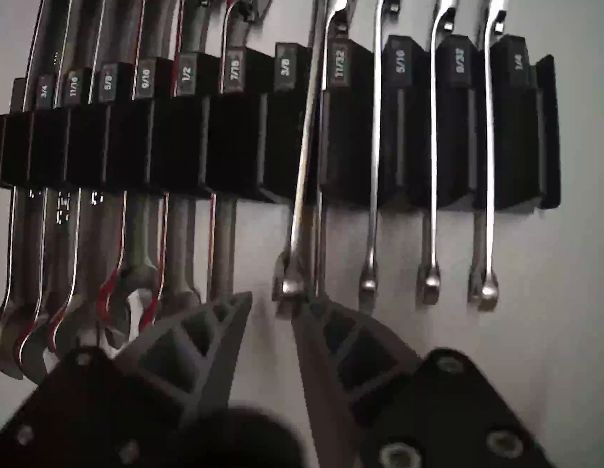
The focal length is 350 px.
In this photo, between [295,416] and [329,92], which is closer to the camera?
[329,92]

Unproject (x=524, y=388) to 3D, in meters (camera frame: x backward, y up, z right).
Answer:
(-0.125, -0.058, 0.083)

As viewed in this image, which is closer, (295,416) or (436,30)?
(436,30)

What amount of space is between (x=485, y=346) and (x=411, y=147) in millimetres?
77

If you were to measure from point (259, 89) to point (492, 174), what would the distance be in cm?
8.2

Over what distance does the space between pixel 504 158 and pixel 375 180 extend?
40 millimetres

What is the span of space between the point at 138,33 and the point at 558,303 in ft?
0.633

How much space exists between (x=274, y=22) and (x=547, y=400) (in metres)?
0.183

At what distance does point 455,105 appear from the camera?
0.348ft

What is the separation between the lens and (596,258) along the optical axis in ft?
0.387

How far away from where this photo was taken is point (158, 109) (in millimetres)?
110

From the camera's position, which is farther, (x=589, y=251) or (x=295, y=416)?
(x=295, y=416)

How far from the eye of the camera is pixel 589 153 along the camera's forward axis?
0.381 feet

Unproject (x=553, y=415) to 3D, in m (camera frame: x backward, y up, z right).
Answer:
(-0.123, -0.071, 0.097)

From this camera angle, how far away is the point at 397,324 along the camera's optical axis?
13.2cm

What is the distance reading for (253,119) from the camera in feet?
0.353

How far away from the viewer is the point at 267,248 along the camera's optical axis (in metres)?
0.138

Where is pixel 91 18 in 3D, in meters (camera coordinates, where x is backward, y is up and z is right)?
(-0.130, 0.097, -0.094)

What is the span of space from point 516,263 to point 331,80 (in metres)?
0.091

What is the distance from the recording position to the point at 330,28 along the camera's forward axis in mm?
118

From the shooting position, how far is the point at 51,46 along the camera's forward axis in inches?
5.14
